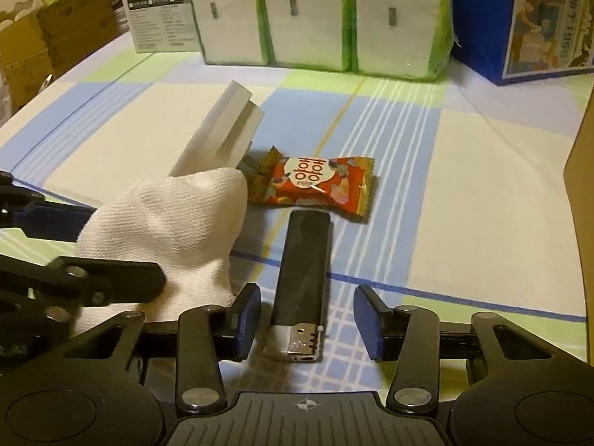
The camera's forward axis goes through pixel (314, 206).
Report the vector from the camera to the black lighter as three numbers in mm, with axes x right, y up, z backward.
(-5, -58, -149)

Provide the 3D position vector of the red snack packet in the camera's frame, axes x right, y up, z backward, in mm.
(18, 12, -203)

